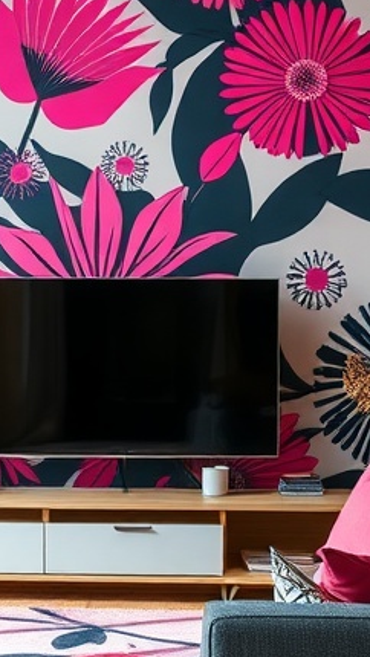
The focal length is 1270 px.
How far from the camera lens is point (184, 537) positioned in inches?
175

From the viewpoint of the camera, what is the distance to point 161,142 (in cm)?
483

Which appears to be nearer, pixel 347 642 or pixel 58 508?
pixel 347 642

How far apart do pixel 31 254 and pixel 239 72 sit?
106 cm

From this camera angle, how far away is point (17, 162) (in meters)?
4.83

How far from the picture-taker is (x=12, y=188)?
4.84 meters

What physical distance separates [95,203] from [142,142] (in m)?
0.30

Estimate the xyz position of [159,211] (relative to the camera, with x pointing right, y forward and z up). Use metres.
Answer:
(-0.10, 4.85, 0.45)

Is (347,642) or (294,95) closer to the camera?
(347,642)

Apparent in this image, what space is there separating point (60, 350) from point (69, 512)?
59 centimetres

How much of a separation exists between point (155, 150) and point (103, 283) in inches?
22.6

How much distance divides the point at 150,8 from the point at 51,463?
70.5 inches

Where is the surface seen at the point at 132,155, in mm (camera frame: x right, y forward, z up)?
(-203, 4832, 666)

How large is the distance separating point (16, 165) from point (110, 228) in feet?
1.44

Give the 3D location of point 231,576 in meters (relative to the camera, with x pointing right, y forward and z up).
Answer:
(0.16, 4.44, -0.86)

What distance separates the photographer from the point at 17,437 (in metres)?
4.66

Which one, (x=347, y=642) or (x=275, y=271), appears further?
(x=275, y=271)

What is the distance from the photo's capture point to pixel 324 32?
190 inches

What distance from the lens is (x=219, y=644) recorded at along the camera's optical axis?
2.31 meters

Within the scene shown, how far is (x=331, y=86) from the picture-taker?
483 centimetres

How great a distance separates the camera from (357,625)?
232cm
